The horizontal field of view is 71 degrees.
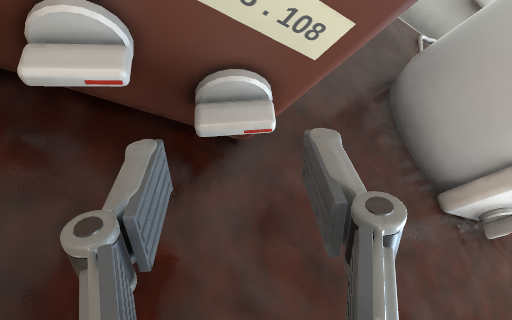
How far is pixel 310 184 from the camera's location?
135mm

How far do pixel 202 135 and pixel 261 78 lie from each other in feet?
0.126

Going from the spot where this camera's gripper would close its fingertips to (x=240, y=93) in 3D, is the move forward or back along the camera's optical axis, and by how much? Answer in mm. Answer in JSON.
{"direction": "forward", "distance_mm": 34}

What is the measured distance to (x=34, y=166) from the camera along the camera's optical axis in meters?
0.154

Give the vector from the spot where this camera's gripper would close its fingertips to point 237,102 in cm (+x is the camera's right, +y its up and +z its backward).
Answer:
(-0.2, 3.4, -3.6)

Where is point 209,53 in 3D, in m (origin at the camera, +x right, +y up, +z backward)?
(-0.020, 0.046, -0.157)

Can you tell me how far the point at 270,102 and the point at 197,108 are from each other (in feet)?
0.114

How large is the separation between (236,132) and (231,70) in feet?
0.093

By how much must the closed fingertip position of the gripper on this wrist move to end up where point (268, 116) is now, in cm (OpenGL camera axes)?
(1.3, 2.7, -3.2)

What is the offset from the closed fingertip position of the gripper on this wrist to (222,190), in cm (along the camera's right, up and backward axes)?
(-1.2, -1.1, -7.1)

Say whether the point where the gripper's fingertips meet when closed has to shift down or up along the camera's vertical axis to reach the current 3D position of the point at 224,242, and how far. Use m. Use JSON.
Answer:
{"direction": "down", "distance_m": 0.037}

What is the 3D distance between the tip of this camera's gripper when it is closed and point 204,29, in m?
0.061

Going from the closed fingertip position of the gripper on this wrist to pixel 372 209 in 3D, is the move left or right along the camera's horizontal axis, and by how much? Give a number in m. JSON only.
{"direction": "right", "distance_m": 0.039}

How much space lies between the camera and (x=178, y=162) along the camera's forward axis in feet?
0.649

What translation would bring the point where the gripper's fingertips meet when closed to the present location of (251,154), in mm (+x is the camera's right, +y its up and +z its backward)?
(4, 10, -98)

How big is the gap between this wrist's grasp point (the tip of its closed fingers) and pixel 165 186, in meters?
0.027

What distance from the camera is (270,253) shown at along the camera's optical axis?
20.8 cm

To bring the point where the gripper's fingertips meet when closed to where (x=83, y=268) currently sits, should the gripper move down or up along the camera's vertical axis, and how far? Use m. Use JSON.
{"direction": "down", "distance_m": 0.022}

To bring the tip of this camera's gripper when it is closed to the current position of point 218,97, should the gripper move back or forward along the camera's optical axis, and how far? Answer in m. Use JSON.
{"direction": "forward", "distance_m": 0.035}

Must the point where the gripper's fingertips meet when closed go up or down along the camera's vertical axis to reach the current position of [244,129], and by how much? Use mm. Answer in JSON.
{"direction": "up", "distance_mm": 21}
